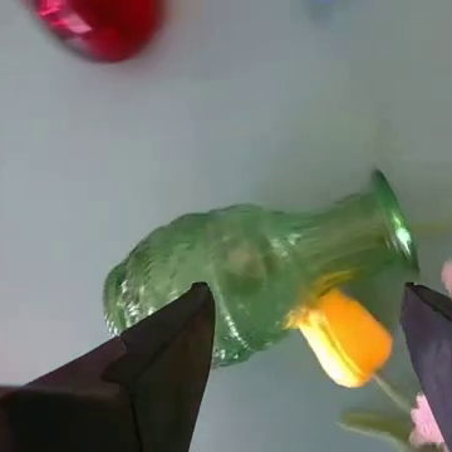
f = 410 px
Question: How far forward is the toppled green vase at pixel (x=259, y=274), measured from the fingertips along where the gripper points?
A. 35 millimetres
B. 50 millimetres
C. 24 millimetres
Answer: B

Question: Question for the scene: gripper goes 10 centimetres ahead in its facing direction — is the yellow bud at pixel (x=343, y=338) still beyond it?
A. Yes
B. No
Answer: B

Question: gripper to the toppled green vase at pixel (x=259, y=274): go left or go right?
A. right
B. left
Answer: B

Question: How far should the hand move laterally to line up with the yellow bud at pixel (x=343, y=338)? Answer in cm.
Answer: Right 2.0 centimetres

